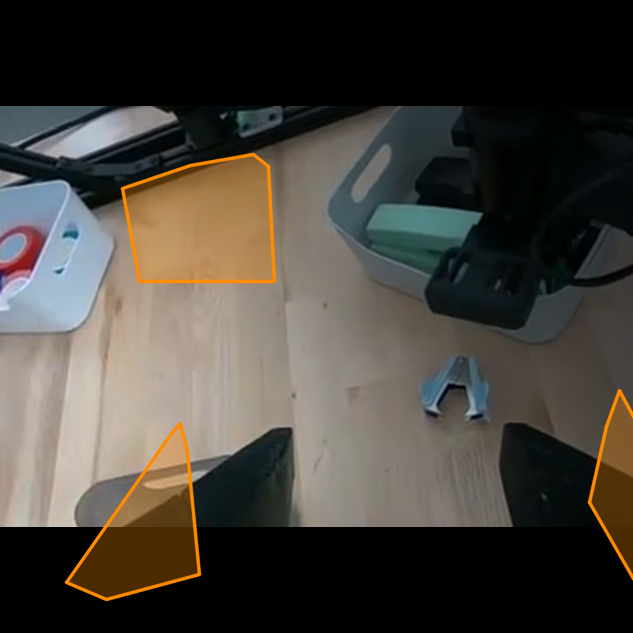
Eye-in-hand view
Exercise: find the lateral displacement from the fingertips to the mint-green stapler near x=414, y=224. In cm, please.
4.5 right
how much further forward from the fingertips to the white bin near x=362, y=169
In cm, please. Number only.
36.3
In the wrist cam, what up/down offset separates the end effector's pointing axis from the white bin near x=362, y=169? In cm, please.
4.1 up
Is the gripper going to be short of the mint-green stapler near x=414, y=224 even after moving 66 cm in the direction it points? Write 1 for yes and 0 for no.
0
